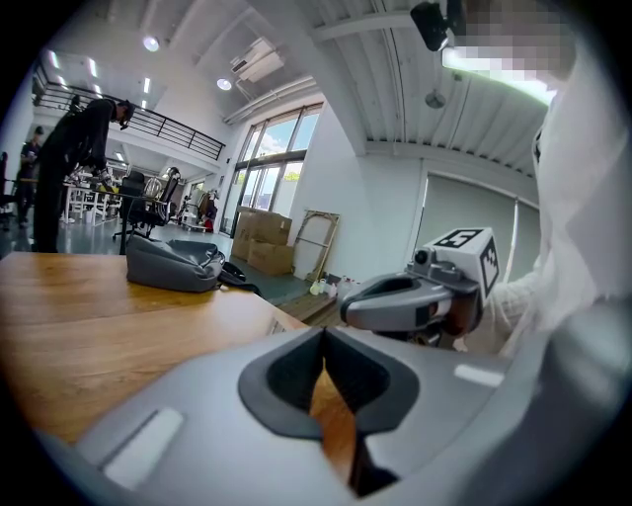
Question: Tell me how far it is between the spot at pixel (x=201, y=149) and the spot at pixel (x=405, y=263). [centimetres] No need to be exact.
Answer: About 694 centimetres, straight-line.

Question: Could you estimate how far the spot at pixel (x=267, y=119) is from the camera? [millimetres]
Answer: Roughly 3866 millimetres from the viewpoint.

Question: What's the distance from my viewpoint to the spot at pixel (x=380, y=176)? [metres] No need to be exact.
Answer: Close to 2.20 metres.

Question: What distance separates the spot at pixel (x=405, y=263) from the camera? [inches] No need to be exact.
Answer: The camera is 81 inches from the spot at pixel (x=405, y=263).

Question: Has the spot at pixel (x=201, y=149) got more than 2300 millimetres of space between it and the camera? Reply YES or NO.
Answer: YES

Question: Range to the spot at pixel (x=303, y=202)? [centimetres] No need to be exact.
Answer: 285 centimetres, roughly.

